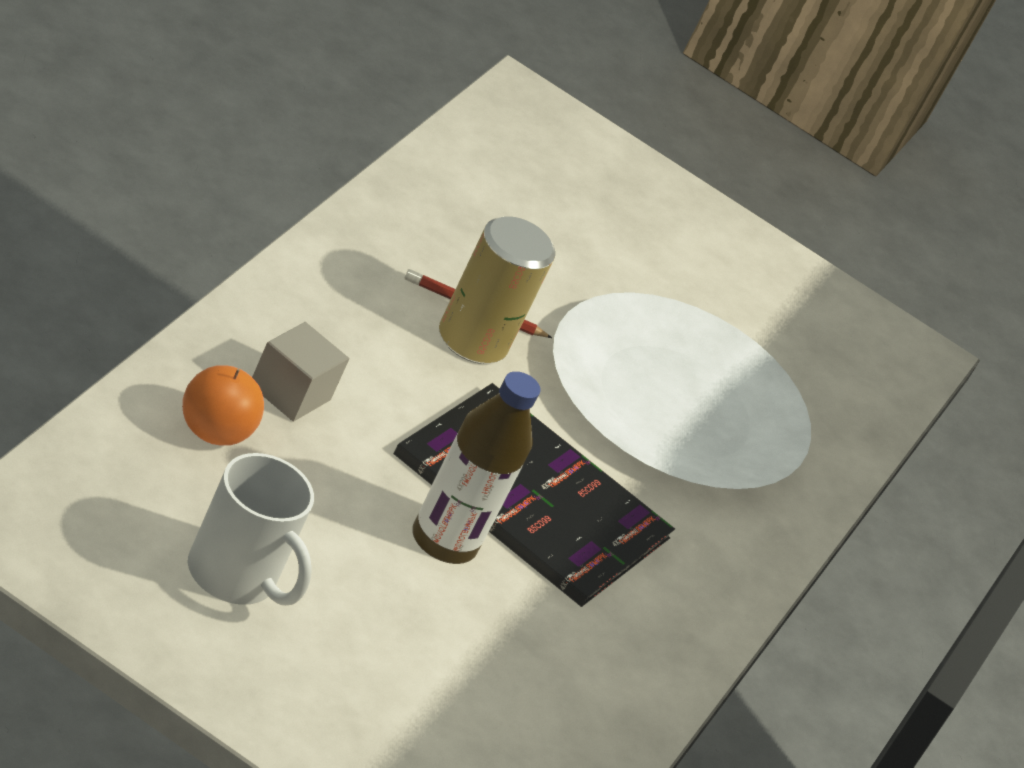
Operator: Tell me which of the point at (574, 403) and the mug at (254, 532) sits nearer to the lens.
[a] the point at (574, 403)
[b] the mug at (254, 532)
Robot: b
Operator: how far apart the mug at (254, 532) and the book at (554, 507)
[a] 0.20m
[b] 0.34m
Robot: b
Operator: Estimate, in the real 3D scene, the distance from the block at (299, 371) to the plate at (682, 390).
[a] 0.26m
[b] 0.66m
[c] 0.41m
[d] 0.16m
Robot: c
Operator: Which one is closer up, the plate at (682, 390) or the point at (389, 136)?
[a] the point at (389, 136)
[b] the plate at (682, 390)
Robot: b
